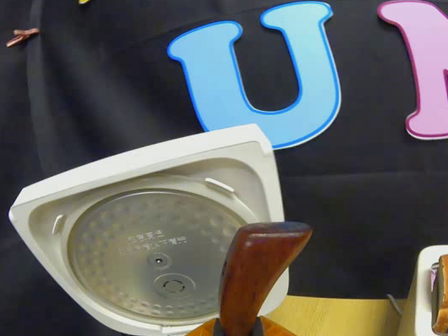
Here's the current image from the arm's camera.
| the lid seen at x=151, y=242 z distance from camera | 219 mm. |
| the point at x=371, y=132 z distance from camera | 446 mm. |
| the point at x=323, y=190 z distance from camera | 514 mm. |
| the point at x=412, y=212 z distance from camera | 439 mm. |
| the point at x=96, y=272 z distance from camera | 225 mm. |
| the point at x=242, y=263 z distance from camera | 95 mm. |
